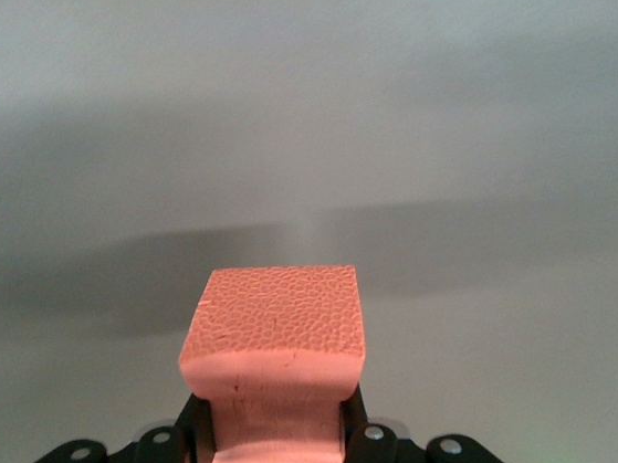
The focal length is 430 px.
Please report the distance between the lens and the point at column 292, row 435.
5.4 in

Please tell me whether the point at column 210, row 45 or the point at column 441, row 246 is farther from the camera.
the point at column 441, row 246

From where the camera sits, does the point at column 236, row 420 lie nearer than the point at column 617, row 249? Reply YES or NO.
YES

Tell me the distance from the camera to the point at column 524, row 135.
10.8 in

